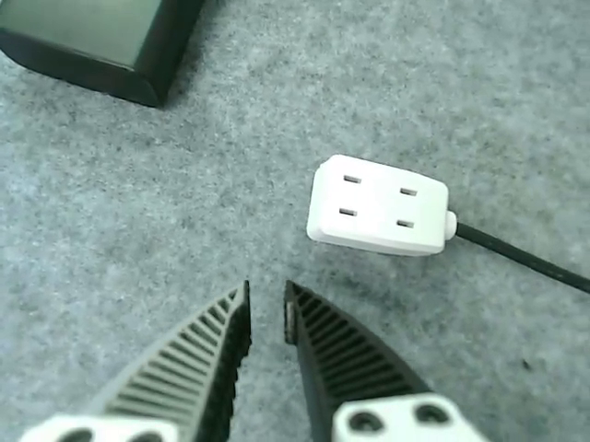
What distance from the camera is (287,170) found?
17.1 cm

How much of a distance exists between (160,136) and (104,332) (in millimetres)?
79

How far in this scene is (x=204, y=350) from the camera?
0.313 ft

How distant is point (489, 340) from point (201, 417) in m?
0.126

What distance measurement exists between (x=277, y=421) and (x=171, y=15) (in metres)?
0.156

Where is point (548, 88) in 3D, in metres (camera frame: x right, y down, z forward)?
(0.115, -0.060, 0.189)

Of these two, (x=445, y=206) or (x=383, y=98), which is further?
(x=383, y=98)

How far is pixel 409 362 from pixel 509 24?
0.524ft

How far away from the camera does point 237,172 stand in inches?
6.69

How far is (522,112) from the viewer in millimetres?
185

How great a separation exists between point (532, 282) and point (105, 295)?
0.167m

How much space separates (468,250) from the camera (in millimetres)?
169

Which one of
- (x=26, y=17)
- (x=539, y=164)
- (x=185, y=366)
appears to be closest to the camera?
(x=185, y=366)

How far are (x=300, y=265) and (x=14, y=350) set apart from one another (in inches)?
4.23

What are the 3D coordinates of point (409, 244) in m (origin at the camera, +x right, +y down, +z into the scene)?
(0.041, 0.008, 0.148)

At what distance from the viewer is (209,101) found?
17.5cm

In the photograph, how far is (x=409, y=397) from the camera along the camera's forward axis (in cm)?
8.0

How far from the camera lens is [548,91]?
0.618 feet

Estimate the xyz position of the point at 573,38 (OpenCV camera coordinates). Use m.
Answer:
(0.132, -0.086, 0.195)

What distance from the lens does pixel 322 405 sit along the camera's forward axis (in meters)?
0.081

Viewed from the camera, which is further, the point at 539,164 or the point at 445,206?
the point at 539,164

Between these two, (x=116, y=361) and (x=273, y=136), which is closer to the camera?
(x=116, y=361)

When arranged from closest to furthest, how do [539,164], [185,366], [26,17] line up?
[185,366] → [26,17] → [539,164]
